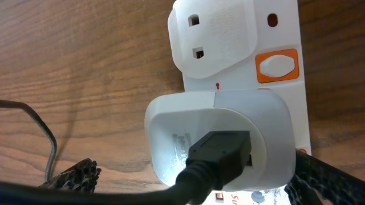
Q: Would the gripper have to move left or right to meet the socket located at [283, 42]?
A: right
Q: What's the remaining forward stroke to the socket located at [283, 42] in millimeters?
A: 26
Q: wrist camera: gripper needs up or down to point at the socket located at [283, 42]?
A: up
